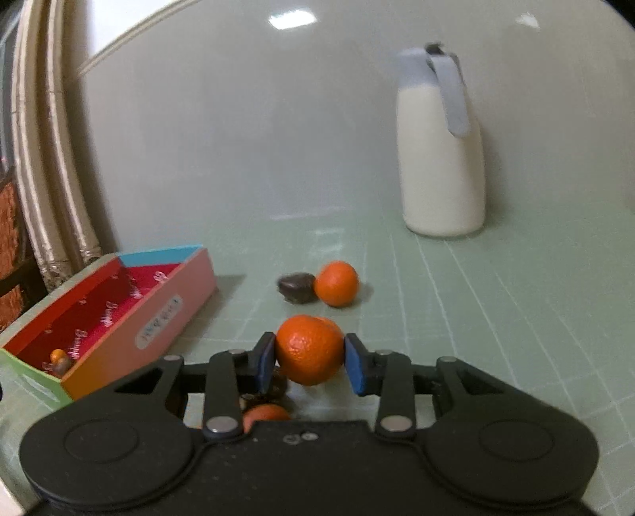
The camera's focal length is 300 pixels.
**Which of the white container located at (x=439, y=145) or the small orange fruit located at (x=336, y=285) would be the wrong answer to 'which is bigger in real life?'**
the small orange fruit

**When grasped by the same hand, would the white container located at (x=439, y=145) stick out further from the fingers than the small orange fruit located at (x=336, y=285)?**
yes

